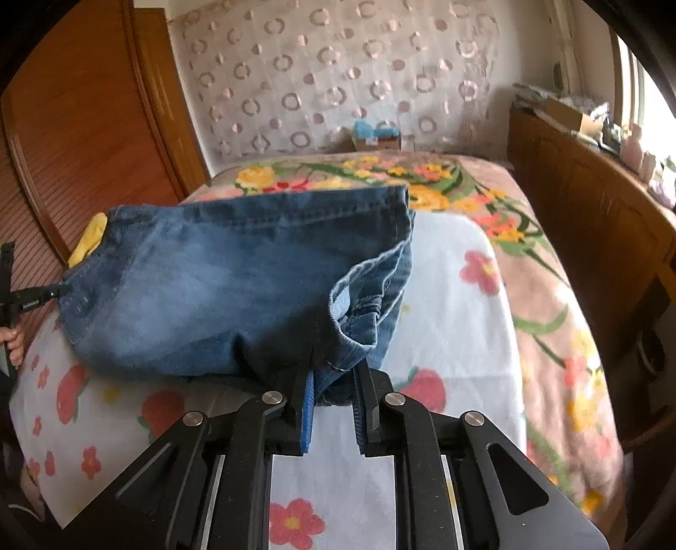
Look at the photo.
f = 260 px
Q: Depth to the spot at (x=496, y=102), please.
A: 1.2 m.
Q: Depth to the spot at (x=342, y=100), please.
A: 1.5 m.
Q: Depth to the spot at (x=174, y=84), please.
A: 1.3 m.
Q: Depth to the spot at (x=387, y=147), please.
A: 1.5 m.
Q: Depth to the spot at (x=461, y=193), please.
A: 0.8 m.
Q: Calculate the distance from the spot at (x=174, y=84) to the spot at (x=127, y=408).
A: 2.3 m.
